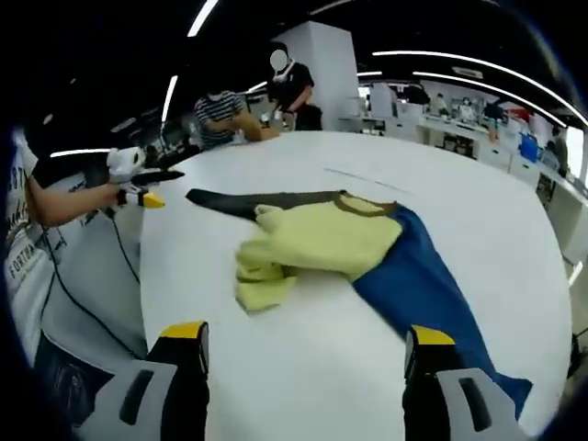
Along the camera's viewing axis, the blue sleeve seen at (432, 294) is 0.191 metres out.
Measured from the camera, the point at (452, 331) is 0.147 metres away.
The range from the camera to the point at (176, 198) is 0.606 metres.
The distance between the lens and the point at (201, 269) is 0.291 metres.
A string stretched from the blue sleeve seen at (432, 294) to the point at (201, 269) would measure 0.340 metres.
